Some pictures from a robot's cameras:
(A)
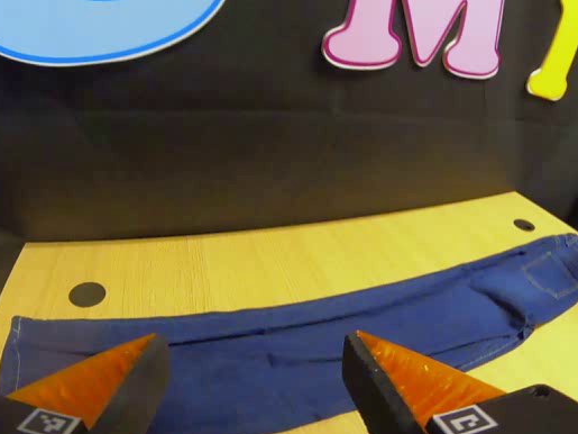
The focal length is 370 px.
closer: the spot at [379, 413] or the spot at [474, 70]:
the spot at [379, 413]
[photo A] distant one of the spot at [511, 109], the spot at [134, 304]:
the spot at [511, 109]
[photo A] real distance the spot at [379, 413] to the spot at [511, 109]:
63.6 centimeters
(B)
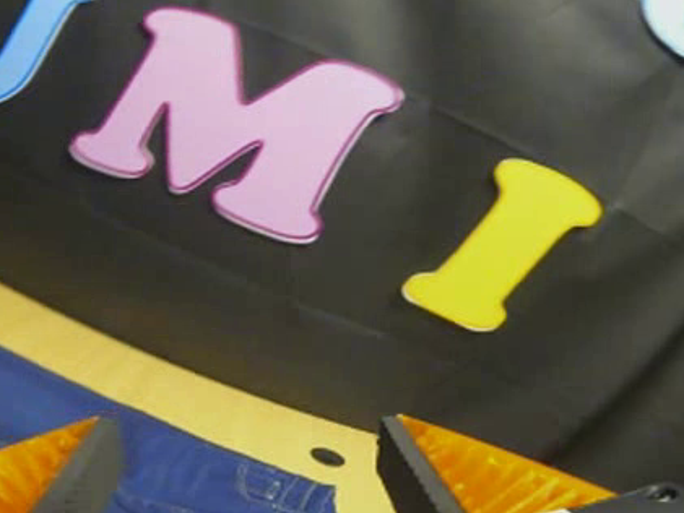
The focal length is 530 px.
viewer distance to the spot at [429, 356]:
73.9 centimeters
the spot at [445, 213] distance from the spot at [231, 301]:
32.8 centimeters
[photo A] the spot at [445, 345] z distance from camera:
39.4 centimeters
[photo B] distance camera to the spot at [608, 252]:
67.2 centimeters
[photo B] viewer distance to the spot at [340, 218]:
67.5 centimeters
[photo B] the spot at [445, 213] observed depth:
67.3 centimeters
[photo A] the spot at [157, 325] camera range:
37.9 centimeters
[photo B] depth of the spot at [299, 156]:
64.6 centimeters
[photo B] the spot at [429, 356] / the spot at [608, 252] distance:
30.9 centimeters
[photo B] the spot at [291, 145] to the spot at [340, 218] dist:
12.5 centimeters
